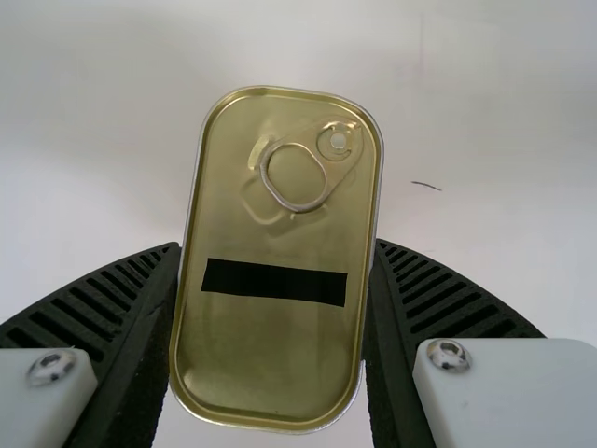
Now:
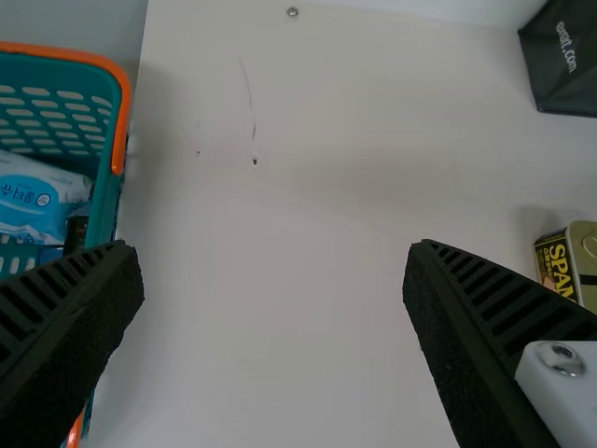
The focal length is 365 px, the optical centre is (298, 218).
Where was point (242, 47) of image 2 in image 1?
out of view
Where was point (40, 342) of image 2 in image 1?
on the gripper
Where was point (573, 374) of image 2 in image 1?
on the gripper
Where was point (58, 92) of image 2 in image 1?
out of view
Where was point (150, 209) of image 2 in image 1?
out of view
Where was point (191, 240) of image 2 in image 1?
out of view
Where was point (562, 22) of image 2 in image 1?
out of view
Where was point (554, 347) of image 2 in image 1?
on the gripper
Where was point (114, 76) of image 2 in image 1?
out of view
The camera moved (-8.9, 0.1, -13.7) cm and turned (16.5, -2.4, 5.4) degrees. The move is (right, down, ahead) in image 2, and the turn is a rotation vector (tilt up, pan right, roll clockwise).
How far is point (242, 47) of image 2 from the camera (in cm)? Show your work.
Same point in image 1: out of view, so can't triangulate
Depth by eye ≈ 42.3 cm
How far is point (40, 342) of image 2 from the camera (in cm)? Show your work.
Same point in image 1: it moves with the camera, so can't triangulate
Depth by eye ≈ 7.3 cm
